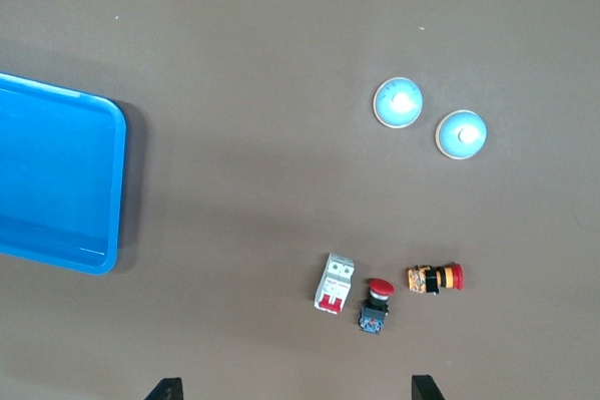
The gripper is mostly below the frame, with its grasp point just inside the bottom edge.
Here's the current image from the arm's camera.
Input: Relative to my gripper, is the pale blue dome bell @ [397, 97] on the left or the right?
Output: right
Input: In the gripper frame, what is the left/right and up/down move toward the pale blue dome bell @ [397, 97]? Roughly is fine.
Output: 11 centimeters to the right, 20 centimeters up
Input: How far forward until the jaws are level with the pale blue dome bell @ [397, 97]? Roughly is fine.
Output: 34 centimeters
